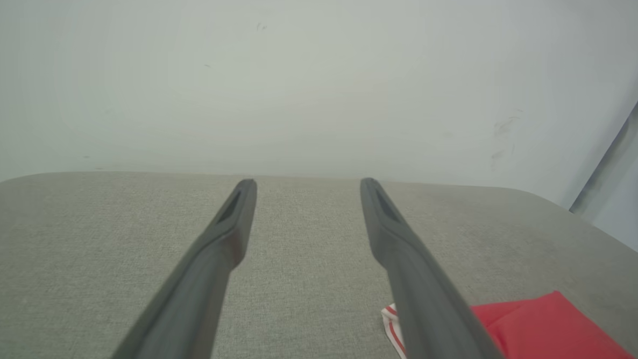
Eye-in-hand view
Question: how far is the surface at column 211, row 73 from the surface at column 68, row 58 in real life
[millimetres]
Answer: 273

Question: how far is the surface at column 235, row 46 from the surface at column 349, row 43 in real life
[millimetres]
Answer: 250

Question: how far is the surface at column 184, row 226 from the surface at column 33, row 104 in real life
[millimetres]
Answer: 522

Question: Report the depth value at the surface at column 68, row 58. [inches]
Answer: 19.3

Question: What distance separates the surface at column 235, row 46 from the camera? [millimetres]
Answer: 540

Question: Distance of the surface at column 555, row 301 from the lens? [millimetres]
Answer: 291

